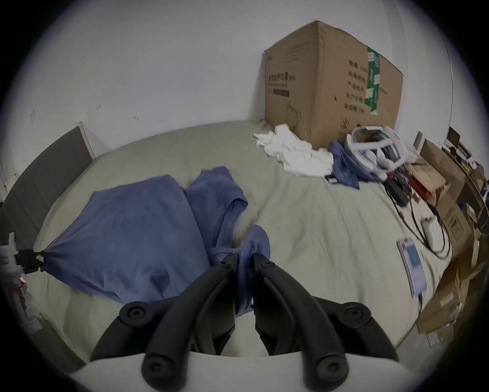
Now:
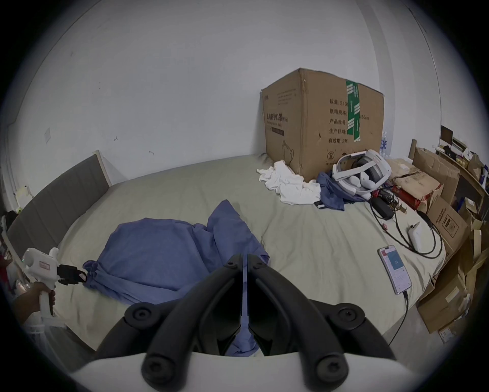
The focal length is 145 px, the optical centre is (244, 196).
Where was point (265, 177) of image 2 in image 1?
[264, 142]
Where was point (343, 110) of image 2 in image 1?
[363, 76]
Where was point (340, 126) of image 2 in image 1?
[358, 93]
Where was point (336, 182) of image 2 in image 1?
[351, 155]
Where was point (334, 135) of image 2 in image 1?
[351, 101]
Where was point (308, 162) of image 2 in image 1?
[319, 127]
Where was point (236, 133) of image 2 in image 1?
[233, 95]
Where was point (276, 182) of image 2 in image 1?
[277, 147]
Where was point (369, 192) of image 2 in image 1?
[385, 172]
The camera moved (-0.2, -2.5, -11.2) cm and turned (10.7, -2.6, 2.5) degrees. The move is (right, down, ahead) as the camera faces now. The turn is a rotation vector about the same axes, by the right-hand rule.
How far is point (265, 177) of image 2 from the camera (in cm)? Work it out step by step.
In image 1: (264, 142)
Lens distortion: small
Corrected for the turn = (264, 142) rotated by (-10.7, 2.6, -2.5) degrees = (268, 170)
Disparity in y = 170 − 177 = -7 px, too small to triangulate
Depth ≈ 69.4 cm
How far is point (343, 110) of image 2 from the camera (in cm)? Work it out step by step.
In image 1: (363, 76)
Lens distortion: too large to triangulate
Depth ≈ 43.6 cm
